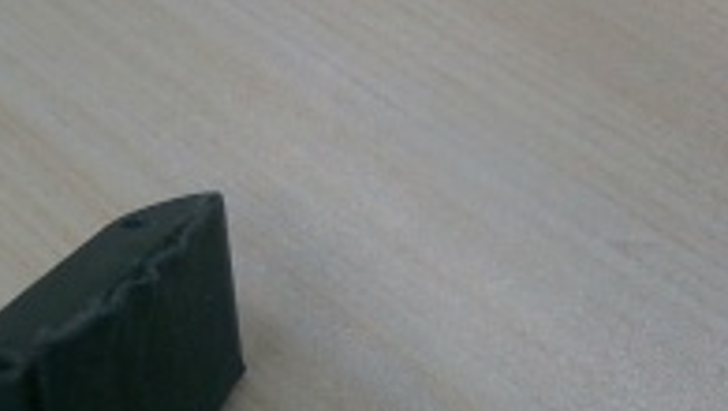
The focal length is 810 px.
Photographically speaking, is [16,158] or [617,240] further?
[16,158]

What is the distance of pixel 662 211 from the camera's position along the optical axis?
0.108 meters

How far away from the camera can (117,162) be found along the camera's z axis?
0.410ft

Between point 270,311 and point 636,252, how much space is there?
0.049m

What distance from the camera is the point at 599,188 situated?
11.1 cm

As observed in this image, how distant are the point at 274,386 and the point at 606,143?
5.6cm

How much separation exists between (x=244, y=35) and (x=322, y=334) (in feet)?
0.166

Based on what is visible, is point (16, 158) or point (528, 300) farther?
point (16, 158)

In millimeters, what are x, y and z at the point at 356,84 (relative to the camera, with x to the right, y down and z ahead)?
(-1, -18, 125)

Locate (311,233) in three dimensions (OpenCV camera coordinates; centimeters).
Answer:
(-0.7, 0.4, 11.5)

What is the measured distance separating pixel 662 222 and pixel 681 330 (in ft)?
0.051

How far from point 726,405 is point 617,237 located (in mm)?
26

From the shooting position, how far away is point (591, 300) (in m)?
0.105

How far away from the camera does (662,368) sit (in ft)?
0.326

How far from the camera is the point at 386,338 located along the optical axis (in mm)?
107

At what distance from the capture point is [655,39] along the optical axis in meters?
0.120

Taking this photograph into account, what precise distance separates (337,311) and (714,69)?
2.61 inches

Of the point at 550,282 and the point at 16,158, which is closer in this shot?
the point at 550,282

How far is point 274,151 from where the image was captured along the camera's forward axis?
122mm

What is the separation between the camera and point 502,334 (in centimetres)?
10.5

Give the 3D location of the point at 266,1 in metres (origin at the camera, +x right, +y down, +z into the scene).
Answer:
(-0.015, -0.033, 0.134)
